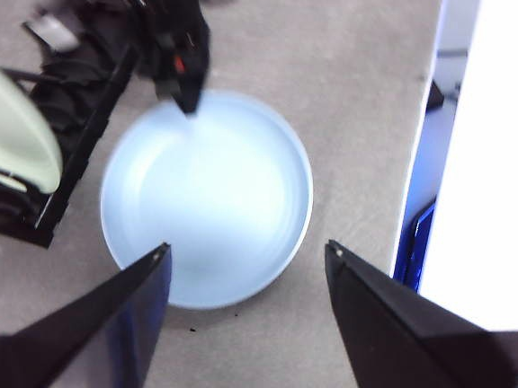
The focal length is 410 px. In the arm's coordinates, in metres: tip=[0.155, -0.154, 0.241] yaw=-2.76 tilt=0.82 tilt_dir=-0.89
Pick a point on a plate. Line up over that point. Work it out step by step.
Plate: at (212, 183)
Spot straight below the gripper: (336, 316)
Error right in the image ≈ -0.104 m
Error up in the image ≈ 0.122 m
Image right, in the arm's axes = (cos(yaw), sin(yaw)) = (cos(-2.76), sin(-2.76)) = (-0.928, -0.372)
Image up, in the arm's axes = (-sin(yaw), cos(yaw)) = (0.372, -0.928)
Move = error right * image right + error up * image up = -0.104 * (-0.928, -0.372) + 0.122 * (0.372, -0.928) = (0.142, -0.075) m
Target = tip + move = (0.155, -0.154) + (0.142, -0.075) = (0.297, -0.229) m
Length of the move = sqrt(0.142^2 + (-0.075)^2) = 0.161 m
Lined up already (within 0.02 m)? 0.161 >= 0.02, so no
